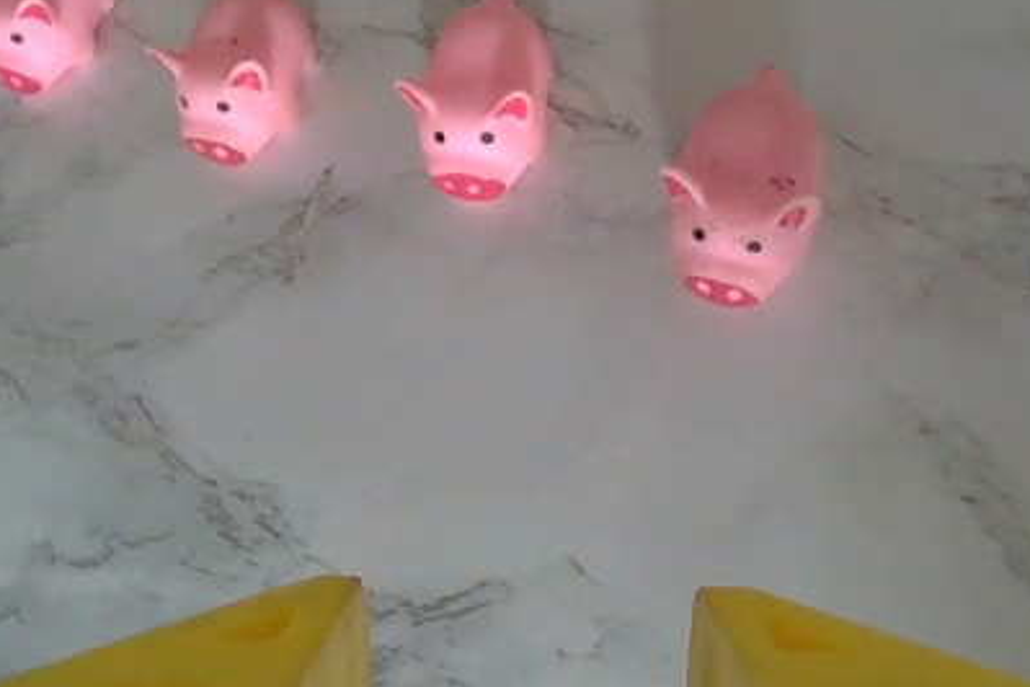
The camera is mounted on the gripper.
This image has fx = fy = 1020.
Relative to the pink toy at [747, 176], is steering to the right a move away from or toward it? toward
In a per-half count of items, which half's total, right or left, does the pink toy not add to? left
